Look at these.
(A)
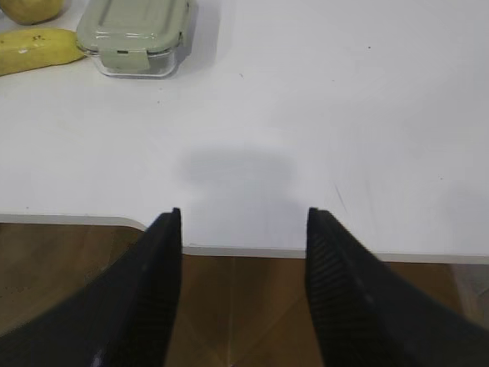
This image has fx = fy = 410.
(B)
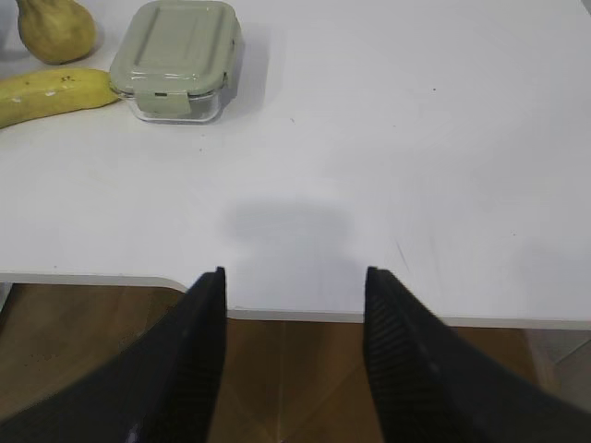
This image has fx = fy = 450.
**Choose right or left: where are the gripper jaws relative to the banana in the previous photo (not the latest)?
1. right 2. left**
1. right

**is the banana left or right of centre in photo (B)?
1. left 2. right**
1. left

